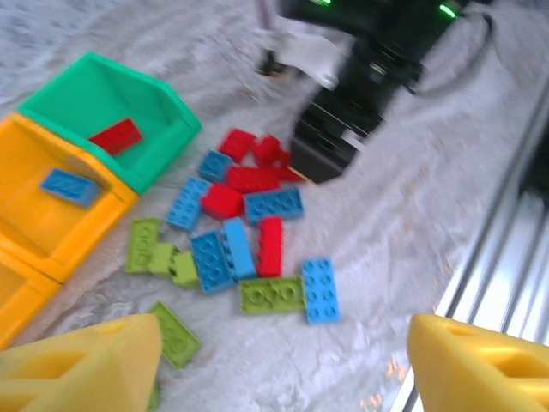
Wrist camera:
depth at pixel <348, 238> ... 38 cm.
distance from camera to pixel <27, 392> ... 6 cm.
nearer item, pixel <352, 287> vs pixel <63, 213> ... Pixel <352, 287>.
